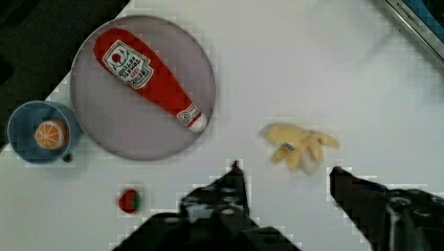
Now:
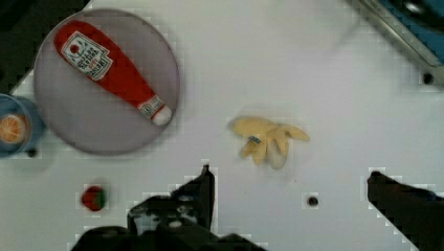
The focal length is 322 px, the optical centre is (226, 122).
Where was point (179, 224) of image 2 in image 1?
on the gripper
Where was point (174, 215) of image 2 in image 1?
on the gripper
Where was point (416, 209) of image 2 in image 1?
on the gripper
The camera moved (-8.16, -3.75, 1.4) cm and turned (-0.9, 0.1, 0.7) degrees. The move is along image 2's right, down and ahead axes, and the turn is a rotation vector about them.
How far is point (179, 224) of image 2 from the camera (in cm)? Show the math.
Match in image 1: it moves with the camera, so can't triangulate
Depth ~ 10.0 cm
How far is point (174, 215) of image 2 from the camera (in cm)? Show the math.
Match in image 1: it moves with the camera, so can't triangulate
Depth ~ 10.7 cm
